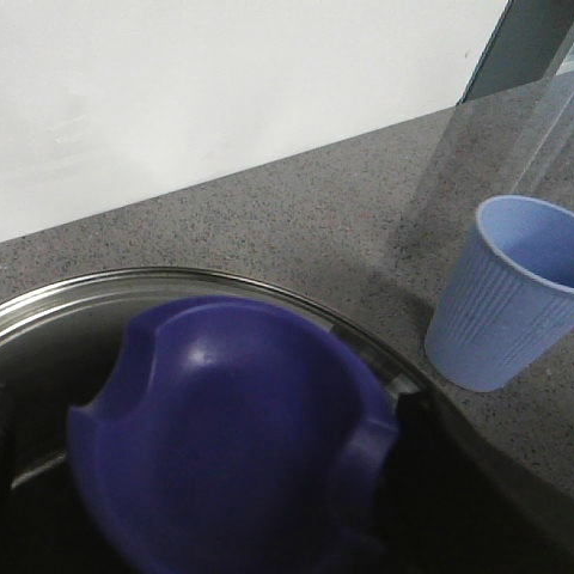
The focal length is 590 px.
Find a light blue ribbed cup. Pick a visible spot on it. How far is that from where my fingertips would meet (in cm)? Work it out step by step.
Where the fingertips would meet: pixel (205, 430), depth ~ 11.6 cm
Light blue ribbed cup: pixel (516, 293), depth ~ 31.5 cm
Ahead = object depth - fingertip depth = 31.5 - 11.6 = 19.9 cm
Right of the fingertips ~ 16.4 cm
Down from the fingertips ~ -1.7 cm
Straight-line distance = sqrt(ahead**2 + right**2 + down**2) = sqrt(19.9**2 + 16.4**2 + (-1.7)**2) = 25.8 cm
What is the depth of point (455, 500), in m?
0.088
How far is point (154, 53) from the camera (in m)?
0.382
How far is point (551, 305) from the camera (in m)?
0.309
